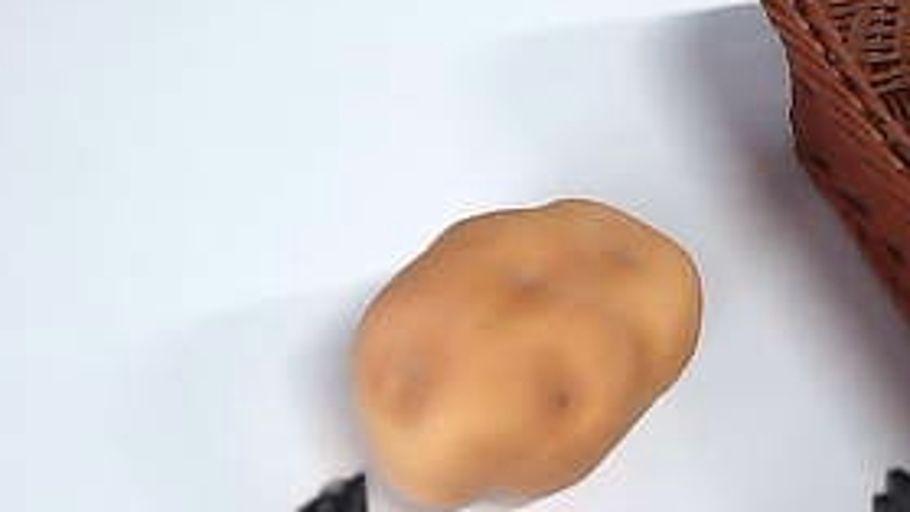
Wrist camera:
The breadth of the potato is about sixty-four millimetres.
Measured end to end, the potato is approximately ninety millimetres.
